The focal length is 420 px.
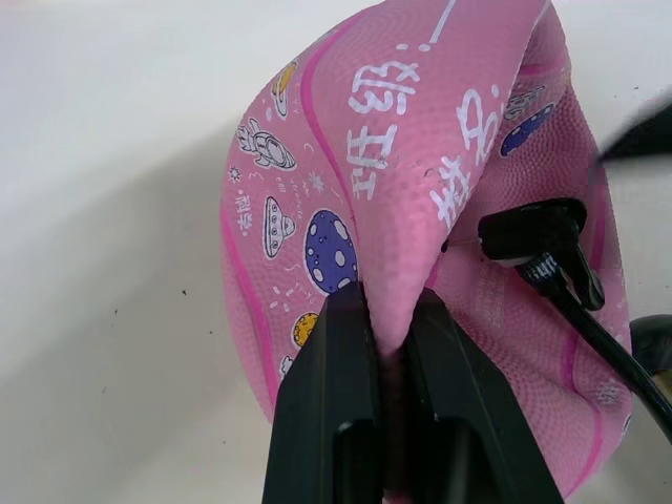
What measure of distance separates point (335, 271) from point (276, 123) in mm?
46

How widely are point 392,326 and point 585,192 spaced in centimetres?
12.1

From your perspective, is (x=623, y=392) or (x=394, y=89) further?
(x=623, y=392)

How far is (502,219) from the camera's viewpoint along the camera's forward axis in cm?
13.1

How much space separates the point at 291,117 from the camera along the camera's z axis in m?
0.11

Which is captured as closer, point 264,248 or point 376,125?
point 376,125

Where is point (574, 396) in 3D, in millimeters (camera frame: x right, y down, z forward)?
(70, 43, 119)

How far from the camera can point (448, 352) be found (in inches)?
2.58

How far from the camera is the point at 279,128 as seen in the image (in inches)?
4.67

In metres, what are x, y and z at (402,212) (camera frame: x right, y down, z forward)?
(0.011, -0.006, 0.069)

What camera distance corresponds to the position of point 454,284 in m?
0.14

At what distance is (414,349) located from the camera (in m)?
0.07

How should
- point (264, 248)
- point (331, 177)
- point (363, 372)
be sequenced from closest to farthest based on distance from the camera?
point (363, 372) < point (331, 177) < point (264, 248)

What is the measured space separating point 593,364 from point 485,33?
0.10 metres

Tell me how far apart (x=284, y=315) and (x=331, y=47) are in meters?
0.08

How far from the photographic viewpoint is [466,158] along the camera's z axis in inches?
2.95

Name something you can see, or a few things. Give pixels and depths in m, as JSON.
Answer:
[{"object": "pink ball", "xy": [420, 158], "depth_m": 0.072}]

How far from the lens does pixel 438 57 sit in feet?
0.27
